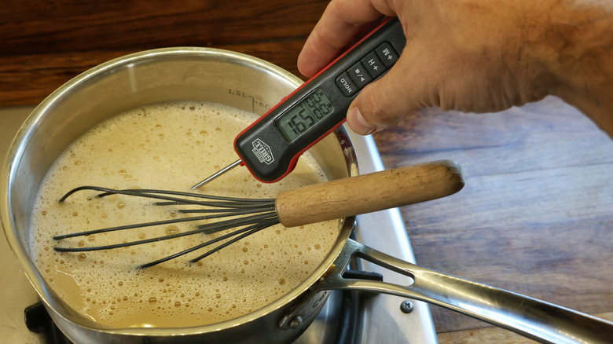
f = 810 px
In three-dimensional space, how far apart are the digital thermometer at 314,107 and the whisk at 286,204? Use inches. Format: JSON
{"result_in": 2.6}
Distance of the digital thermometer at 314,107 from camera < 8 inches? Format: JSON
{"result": false}
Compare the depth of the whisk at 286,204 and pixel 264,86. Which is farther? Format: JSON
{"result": "pixel 264,86"}
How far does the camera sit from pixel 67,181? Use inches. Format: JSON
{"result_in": 21.0}
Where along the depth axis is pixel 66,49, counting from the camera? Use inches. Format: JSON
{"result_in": 24.0}
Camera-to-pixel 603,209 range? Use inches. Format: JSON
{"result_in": 23.5}
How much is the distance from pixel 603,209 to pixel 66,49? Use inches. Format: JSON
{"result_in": 16.5}
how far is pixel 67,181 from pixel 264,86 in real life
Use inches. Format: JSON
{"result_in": 5.7}
